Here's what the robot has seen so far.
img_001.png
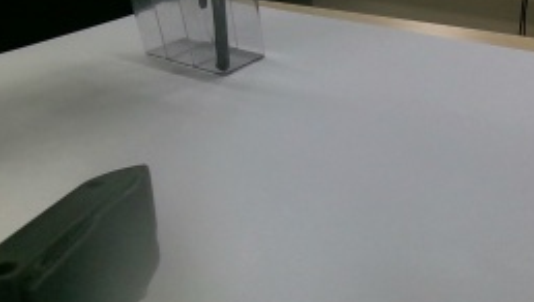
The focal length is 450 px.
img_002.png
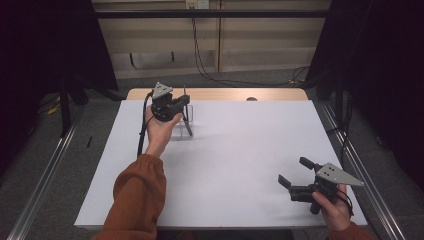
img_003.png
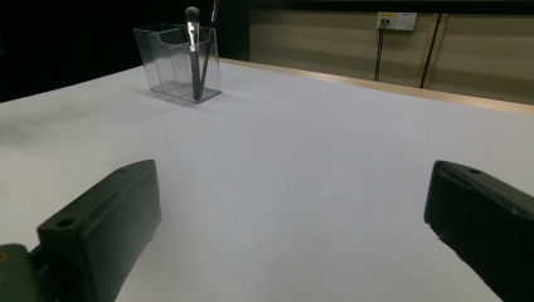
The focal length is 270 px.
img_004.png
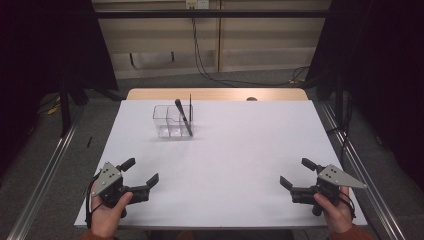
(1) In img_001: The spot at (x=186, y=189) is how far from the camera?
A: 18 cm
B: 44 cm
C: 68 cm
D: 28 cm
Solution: D
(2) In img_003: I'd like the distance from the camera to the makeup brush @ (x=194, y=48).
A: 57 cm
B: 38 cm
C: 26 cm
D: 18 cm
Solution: B
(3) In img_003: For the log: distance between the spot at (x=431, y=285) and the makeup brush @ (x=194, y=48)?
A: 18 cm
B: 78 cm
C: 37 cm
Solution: C
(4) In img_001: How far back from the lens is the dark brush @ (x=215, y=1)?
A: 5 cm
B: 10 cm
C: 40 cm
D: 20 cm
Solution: C
